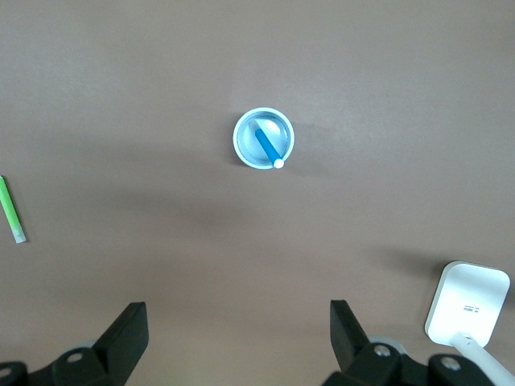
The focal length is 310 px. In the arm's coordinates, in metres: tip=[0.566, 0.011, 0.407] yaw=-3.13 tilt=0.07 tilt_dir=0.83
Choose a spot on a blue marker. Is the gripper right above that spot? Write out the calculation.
Blue marker: pixel (272, 154)
Spot straight below the gripper: (262, 189)
Offset right in the image ~ 0.019 m
Offset up in the image ~ 0.066 m
Image right, in the arm's axes = (cos(yaw), sin(yaw)) = (cos(-3.13), sin(-3.13)) = (-1.000, -0.012)
Image up, in the arm's axes = (-sin(yaw), cos(yaw)) = (0.012, -1.000)
Move = offset right * image right + offset up * image up = 0.019 * (-1.000, -0.012) + 0.066 * (0.012, -1.000) = (-0.018, -0.066) m
Goal = tip + move = (0.566, 0.011) + (-0.018, -0.066) = (0.548, -0.055) m
Length of the move = sqrt((-0.018)**2 + (-0.066)**2) = 0.068 m
Lined up (within 0.02 m)? 0.068 >= 0.02, so no
